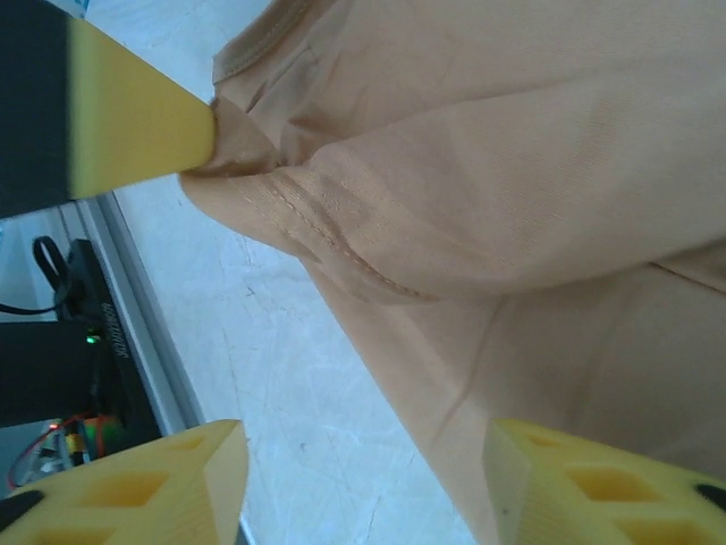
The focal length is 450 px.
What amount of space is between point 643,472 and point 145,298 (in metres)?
0.274

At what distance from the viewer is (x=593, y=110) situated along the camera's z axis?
0.093 metres

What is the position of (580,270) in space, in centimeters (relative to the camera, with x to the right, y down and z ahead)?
(4.8, -0.1, 9.6)

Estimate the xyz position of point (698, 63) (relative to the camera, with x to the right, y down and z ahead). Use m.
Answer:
(0.073, -0.045, 0.094)

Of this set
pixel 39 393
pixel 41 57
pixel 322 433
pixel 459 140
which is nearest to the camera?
pixel 41 57

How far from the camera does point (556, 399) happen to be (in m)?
0.116

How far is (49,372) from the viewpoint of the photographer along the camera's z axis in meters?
0.262

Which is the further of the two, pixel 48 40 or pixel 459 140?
pixel 459 140

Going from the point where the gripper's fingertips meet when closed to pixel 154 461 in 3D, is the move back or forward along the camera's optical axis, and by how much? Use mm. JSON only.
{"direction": "back", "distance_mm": 21}

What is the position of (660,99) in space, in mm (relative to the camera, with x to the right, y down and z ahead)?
(62, -36, 91)

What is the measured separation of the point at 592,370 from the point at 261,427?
139mm

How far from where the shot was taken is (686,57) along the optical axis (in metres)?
0.096

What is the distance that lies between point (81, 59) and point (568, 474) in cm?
11.3

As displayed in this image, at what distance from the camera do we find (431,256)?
0.107m

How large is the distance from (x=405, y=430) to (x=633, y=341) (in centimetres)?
7.4

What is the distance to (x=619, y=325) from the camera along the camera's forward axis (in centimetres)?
10.8

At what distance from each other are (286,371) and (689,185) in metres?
0.149

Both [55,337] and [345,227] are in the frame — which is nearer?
[345,227]

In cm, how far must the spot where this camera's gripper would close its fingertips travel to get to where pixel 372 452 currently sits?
6.8

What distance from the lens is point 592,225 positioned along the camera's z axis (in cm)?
9.0

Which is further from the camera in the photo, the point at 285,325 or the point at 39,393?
the point at 39,393

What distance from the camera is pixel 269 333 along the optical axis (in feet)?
0.639

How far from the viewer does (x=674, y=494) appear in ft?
0.198

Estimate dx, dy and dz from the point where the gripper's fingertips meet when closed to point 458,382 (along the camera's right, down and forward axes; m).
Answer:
(0.029, -0.002, 0.042)

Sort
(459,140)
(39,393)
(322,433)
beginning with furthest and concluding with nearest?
(39,393), (322,433), (459,140)

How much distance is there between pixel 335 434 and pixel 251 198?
0.096 metres

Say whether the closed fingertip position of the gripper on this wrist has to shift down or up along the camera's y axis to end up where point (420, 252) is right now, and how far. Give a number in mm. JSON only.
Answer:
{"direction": "up", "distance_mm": 40}
